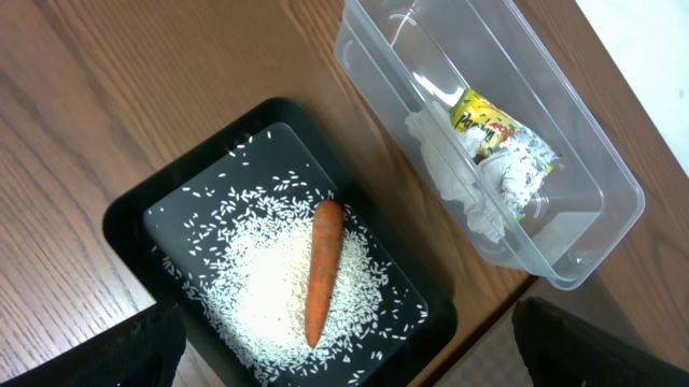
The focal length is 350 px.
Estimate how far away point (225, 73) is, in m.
0.334
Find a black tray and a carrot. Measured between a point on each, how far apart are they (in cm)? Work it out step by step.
Black tray: pixel (137, 225), depth ~ 29.9 cm
Carrot: pixel (328, 216), depth ~ 31.4 cm
Difference across the image ~ 16.4 cm
Depth difference = 31.4 - 29.9 = 1.5 cm
Total distance = sqrt(difference across the image**2 + depth difference**2) = sqrt(16.4**2 + 1.5**2) = 16.5 cm
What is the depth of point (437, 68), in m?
0.386
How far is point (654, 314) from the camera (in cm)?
42.4
